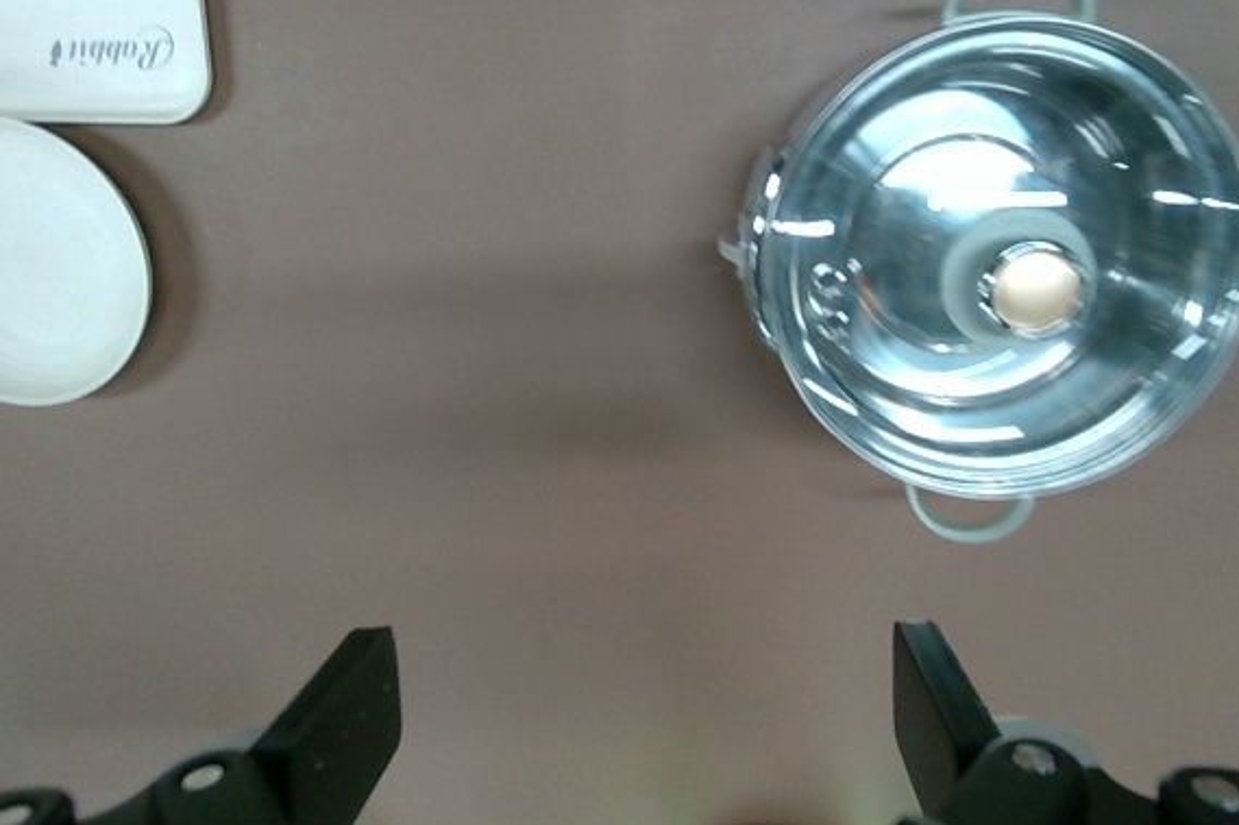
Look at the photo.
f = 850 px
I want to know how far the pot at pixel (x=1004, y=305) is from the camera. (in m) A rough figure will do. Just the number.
0.37
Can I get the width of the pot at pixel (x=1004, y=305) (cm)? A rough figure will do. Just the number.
25
